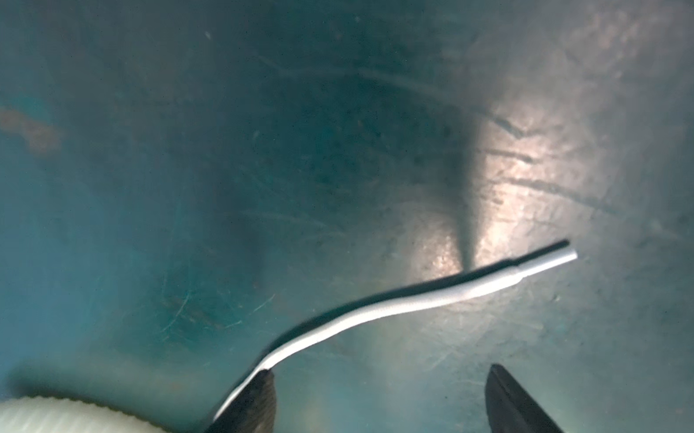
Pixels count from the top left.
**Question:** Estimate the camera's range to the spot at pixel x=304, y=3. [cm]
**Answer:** 7.0

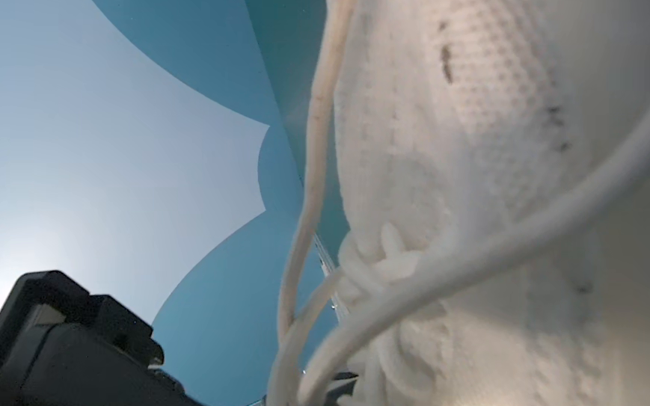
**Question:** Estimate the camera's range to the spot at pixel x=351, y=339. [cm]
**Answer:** 9.1

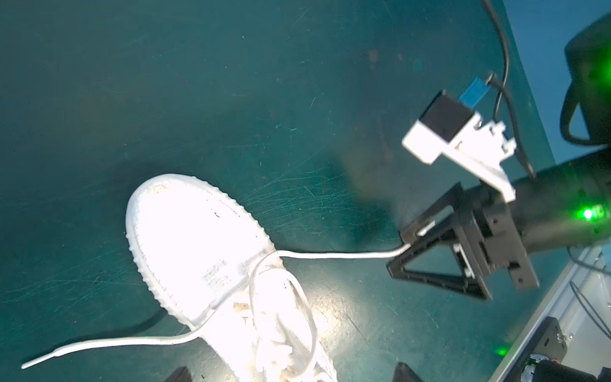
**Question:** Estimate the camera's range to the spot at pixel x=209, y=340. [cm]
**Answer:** 16.6

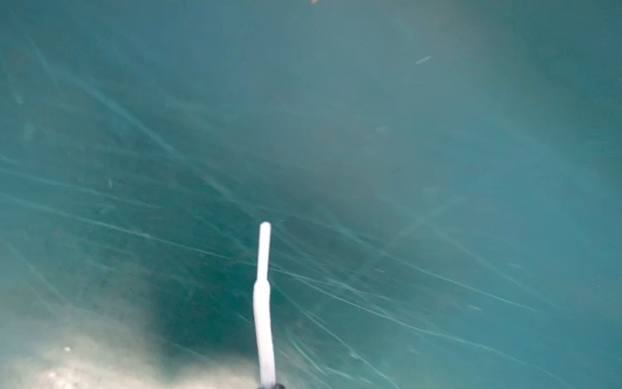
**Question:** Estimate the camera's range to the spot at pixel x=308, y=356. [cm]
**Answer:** 11.0

